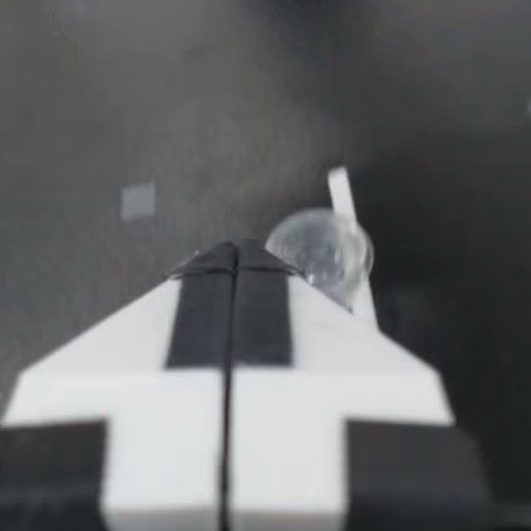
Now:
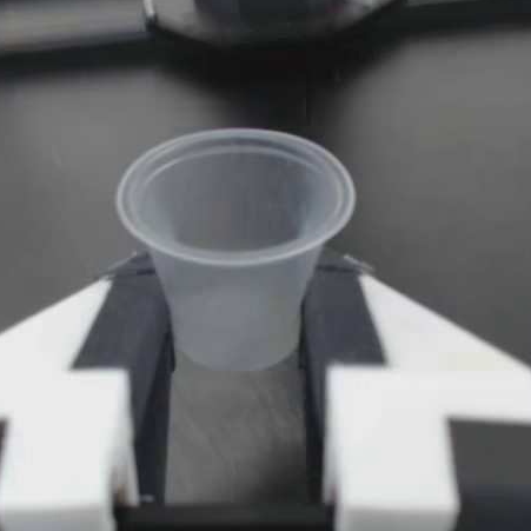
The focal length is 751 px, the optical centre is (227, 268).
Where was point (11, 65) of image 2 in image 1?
out of view
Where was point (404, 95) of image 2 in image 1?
out of view
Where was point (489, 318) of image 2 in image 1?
[484, 97]
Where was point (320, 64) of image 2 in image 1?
out of view
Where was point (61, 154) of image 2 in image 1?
[88, 9]
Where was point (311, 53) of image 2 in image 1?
out of view
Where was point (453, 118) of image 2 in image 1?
out of view
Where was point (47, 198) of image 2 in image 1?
[84, 53]
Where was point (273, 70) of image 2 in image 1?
out of view
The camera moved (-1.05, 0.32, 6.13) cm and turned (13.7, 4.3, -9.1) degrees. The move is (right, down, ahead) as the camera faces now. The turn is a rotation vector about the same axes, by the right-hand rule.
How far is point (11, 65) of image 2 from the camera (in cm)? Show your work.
Same point in image 1: out of view, so can't triangulate
Depth ~ 58.4 cm
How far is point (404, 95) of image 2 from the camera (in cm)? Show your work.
Same point in image 1: out of view, so can't triangulate
Depth ~ 48.4 cm
